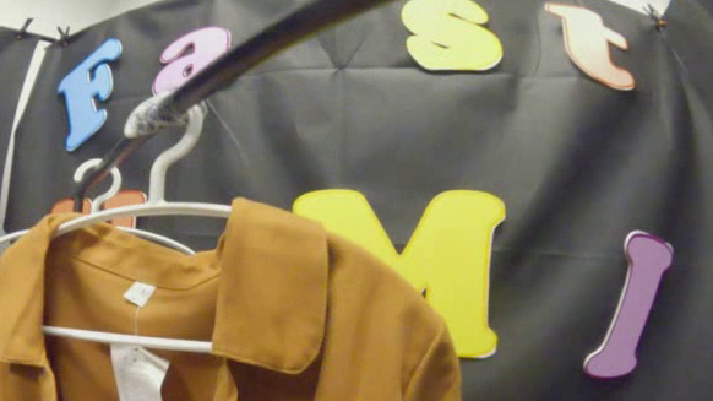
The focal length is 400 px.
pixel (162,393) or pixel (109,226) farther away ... pixel (109,226)
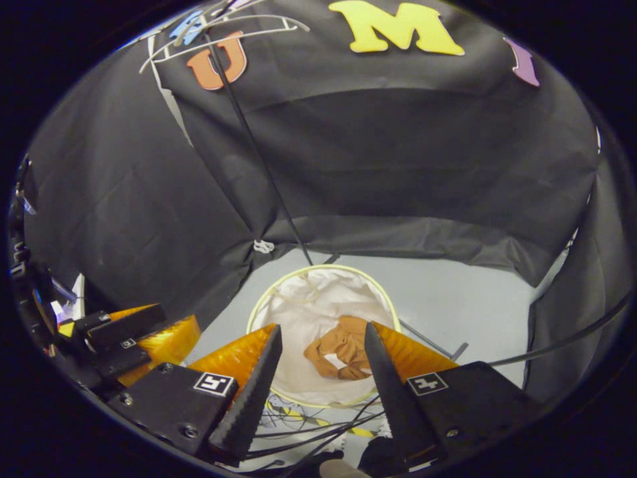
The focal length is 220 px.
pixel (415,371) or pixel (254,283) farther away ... pixel (254,283)
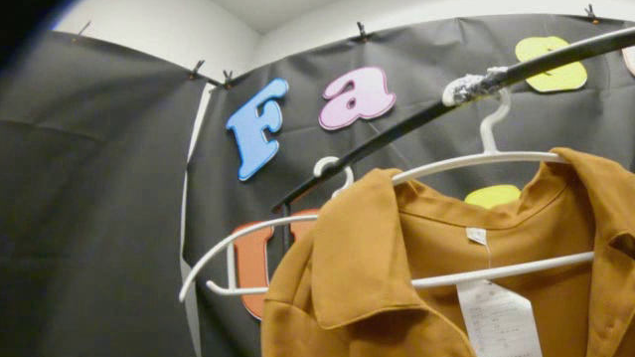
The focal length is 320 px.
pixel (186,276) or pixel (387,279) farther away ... pixel (186,276)
